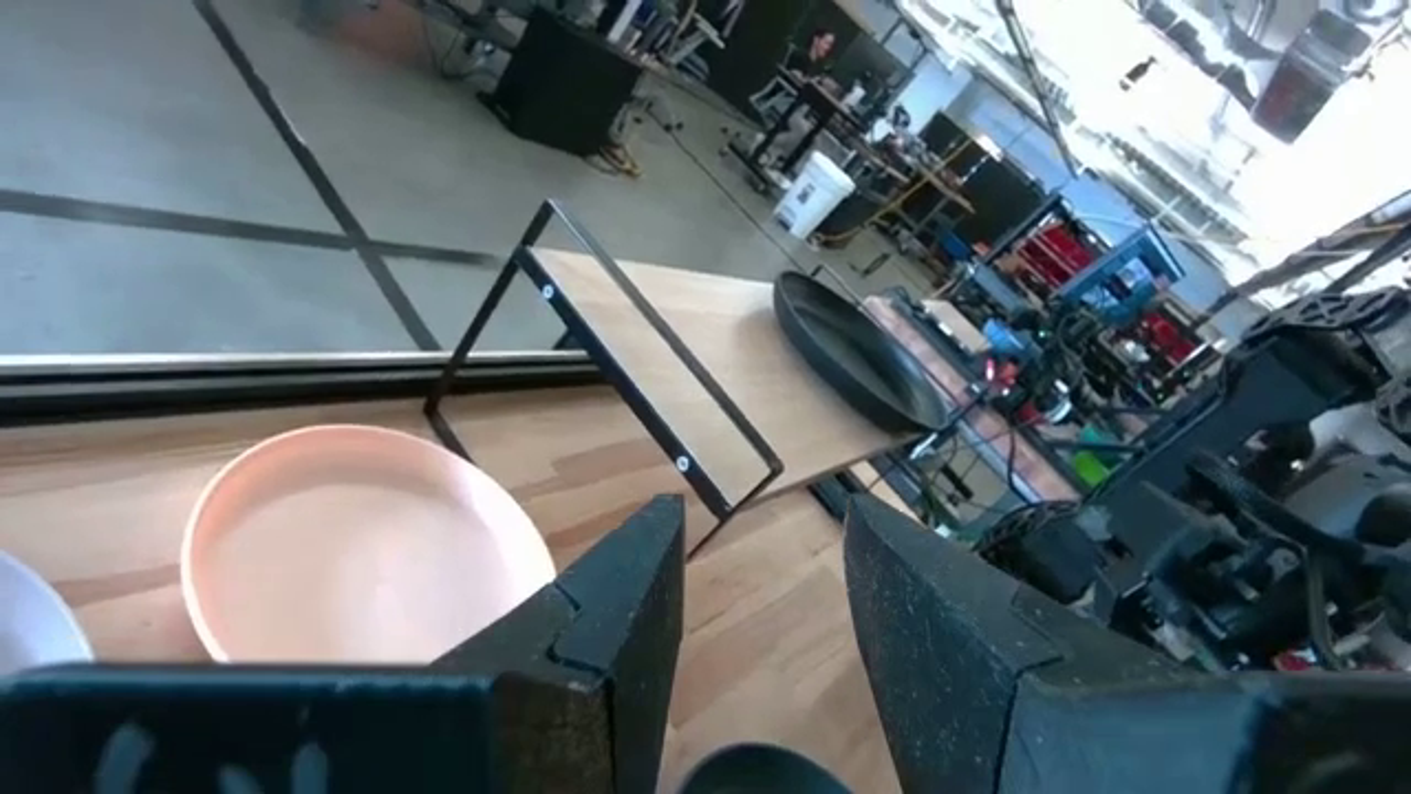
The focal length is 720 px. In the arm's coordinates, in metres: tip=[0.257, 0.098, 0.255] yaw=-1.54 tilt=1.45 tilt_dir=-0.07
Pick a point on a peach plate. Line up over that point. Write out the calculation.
Peach plate: pixel (364, 541)
Where the gripper would land: below the image
Offset right in the image ≈ -0.047 m
Offset up in the image ≈ 0.213 m
Image right, in the arm's axes = (cos(yaw), sin(yaw)) = (cos(-1.54), sin(-1.54)) = (0.031, -1.000)
Image up, in the arm's axes = (-sin(yaw), cos(yaw)) = (1.000, 0.031)
Move = offset right × image right + offset up × image up = -0.047 × (0.031, -1.000) + 0.213 × (1.000, 0.031) = (0.212, 0.054) m
Goal = tip + move = (0.257, 0.098) + (0.212, 0.054) = (0.469, 0.152) m
Distance to move = √(0.212² + 0.054²) = 0.219 m
Lined up before moving (within 0.02 m)? 0.219 ≥ 0.02, so no
